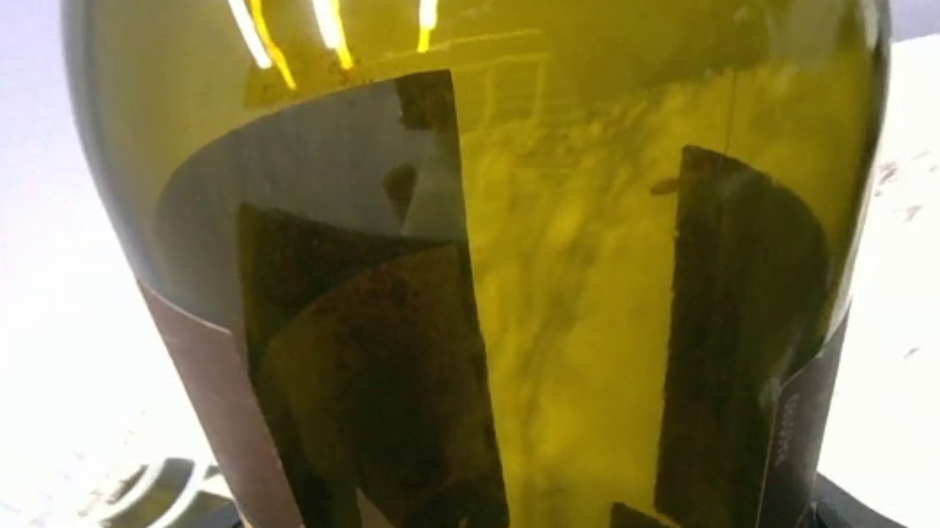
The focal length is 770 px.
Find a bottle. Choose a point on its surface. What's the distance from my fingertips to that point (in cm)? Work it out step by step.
Where the fingertips would meet: pixel (550, 466), depth ≈ 14.9 cm
Bottle: pixel (478, 155), depth ≈ 5.0 cm
Ahead = object depth − fingertip depth = 5.0 − 14.9 = -9.9 cm
Right of the fingertips ≈ 0.0 cm
Down from the fingertips ≈ -3.3 cm
Distance = √(ahead² + right² + down²) = √((-9.9)² + 0.0² + (-3.3)²) = 10.4 cm
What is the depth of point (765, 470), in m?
0.07
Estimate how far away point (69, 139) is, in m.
0.62
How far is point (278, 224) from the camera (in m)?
0.05
